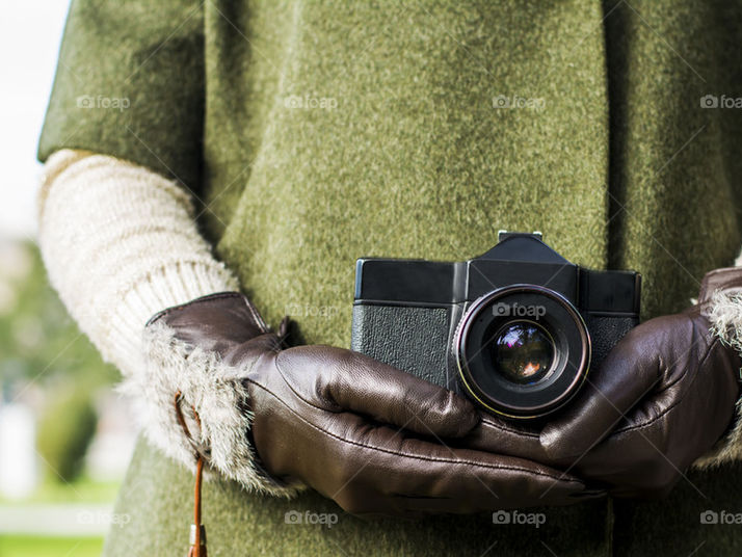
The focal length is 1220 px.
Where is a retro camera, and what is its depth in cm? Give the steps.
Pixel: (495, 321)
Edges: (353, 315), (636, 323)
Size in the image = √((636 − 353)² + (323 − 315)²) = 283 px
Actual size ≈ 13.5 cm
Distance from the camera = focal length × actual size / size in the image = 1220 × 13.5 / 283 = 58.2 cm
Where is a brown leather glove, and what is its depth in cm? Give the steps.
Pixel: (361, 424)
Edges: (152, 321), (594, 496)
Size in the image = √((594 − 152)² + (496 − 321)²) = 475 px
Actual size ≈ 22.1 cm
Distance from the camera = focal length × actual size / size in the image = 1220 × 22.1 / 475 = 56.8 cm
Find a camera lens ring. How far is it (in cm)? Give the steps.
Pixel: (551, 325)
Edges: (454, 360), (590, 343)
Size in the image = √((590 − 454)² + (360 − 343)²) = 137 px
Actual size ≈ 6.3 cm
Distance from the camera = focal length × actual size / size in the image = 1220 × 6.3 / 137 = 56.1 cm
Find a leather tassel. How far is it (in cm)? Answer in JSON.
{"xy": [199, 555], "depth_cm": 60.1}
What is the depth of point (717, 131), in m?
0.679
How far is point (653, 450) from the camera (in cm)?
56.1
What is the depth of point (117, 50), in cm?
68.6
